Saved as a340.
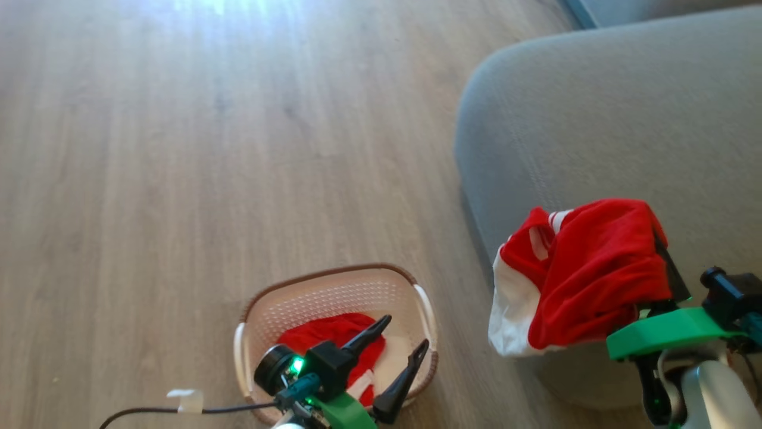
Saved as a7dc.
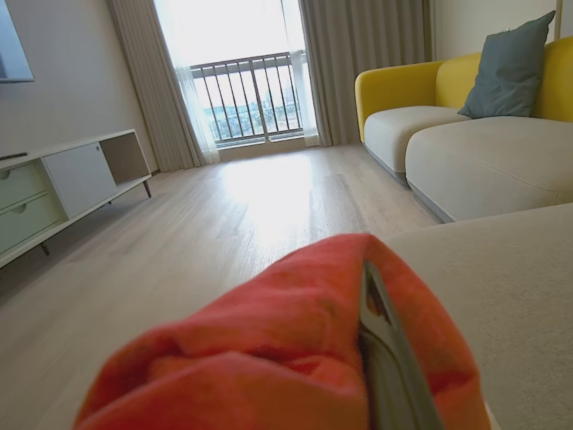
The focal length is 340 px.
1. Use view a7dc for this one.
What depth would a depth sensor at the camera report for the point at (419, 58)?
about 3.25 m
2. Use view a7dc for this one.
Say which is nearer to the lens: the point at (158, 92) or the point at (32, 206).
the point at (32, 206)
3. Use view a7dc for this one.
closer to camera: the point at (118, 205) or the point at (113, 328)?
the point at (113, 328)
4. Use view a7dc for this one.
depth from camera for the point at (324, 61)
about 3.32 m
